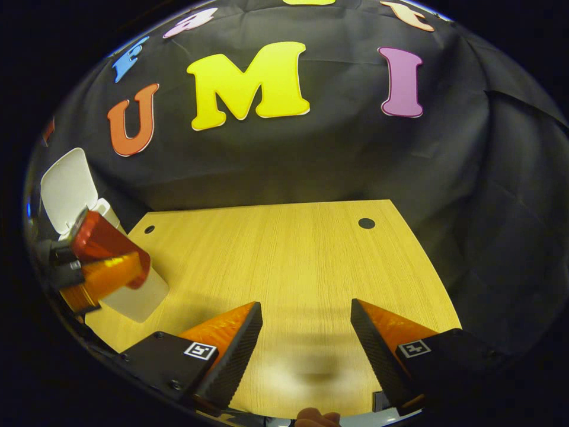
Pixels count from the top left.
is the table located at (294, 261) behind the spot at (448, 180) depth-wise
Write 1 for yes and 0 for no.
0
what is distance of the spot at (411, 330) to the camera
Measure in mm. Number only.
75
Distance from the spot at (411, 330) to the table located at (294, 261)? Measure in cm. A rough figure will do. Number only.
39
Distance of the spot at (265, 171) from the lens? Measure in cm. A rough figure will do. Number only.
60
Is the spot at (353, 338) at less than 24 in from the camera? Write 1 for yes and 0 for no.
1
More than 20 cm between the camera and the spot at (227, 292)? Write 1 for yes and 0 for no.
1
